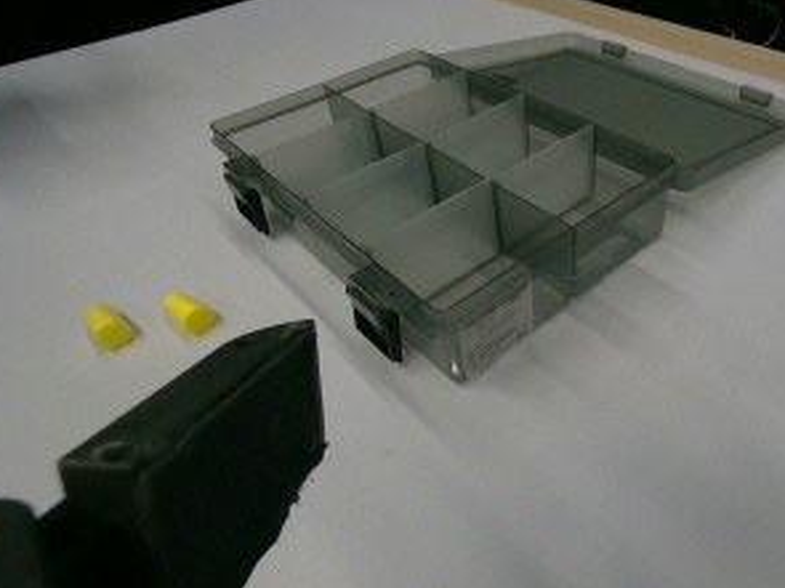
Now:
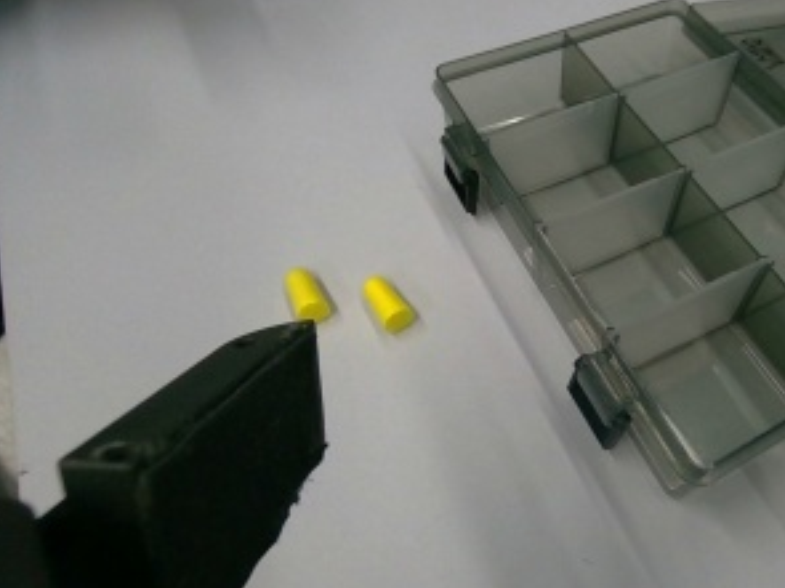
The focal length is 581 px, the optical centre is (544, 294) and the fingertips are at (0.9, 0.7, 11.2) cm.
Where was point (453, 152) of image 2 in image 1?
[235, 182]
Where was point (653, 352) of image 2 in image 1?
[433, 286]
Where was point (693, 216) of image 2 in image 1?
[448, 182]
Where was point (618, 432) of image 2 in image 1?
[393, 335]
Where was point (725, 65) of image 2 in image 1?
[457, 81]
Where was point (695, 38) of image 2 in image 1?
[437, 73]
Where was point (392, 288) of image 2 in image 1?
[191, 299]
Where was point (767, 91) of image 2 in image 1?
[499, 93]
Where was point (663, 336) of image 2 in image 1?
[432, 267]
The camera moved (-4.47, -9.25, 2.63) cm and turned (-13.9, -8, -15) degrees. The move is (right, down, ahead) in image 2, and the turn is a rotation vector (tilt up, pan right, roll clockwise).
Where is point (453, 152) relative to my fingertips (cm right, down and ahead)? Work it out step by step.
In image 1: (235, 182)
Lens distortion: small
Without the rotation = (235, 182) rotated by (13.9, 8, 15) degrees = (367, -33)
Shift in y = -33 - 152 = -185 px
Pixels from centre = -33 - 294 = -327 px
Depth = (focal length × move down - pixels from centre × move ahead) / shift = (581 × (-9.25) - (-327) × 2.63) / (-185) = (-5374.25 - (-860.01)) / (-185) = -4514.24 / (-185) = 24.4 cm
Right of the camera = (x - centre x) × depth / focal length = (453 - 544) × 24.4 / 581 = -3.8 cm
Down from the camera = (y - centre y) × depth / focal length = (152 - 294) × 24.4 / 581 = -6.0 cm
From the fingertips = (right, down, depth) - fingertips = (-3.8, -6.0, 24.4) - (0.9, 0.7, 11.2) = (-4.7, -6.7, 13.2) cm
Between the fingers? no
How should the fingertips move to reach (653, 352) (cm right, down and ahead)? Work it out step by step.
In image 1: (433, 286)
Lens distortion: small
Without the rotation = (433, 286) rotated by (13.9, 8, 15) degrees = (537, 126)
Shift in y = 126 - 352 = -226 px
Pixels from centre = 126 - 294 = -168 px
Depth = (focal length × move down - pixels from centre × move ahead) / shift = (581 × (-9.25) - (-168) × 2.63) / (-226) = (-5374.25 - (-441.84)) / (-226) = -4932.41 / (-226) = 21.8 cm
Right of the camera = (x - centre x) × depth / focal length = (653 - 544) × 21.8 / 581 = 4.1 cm
Down from the camera = (y - centre y) × depth / focal length = (352 - 294) × 21.8 / 581 = 2.2 cm
From the fingertips = (right, down, depth) - fingertips = (4.1, 2.2, 21.8) - (0.9, 0.7, 11.2) = (3.2, 1.5, 10.6) cm
Between the fingers? no
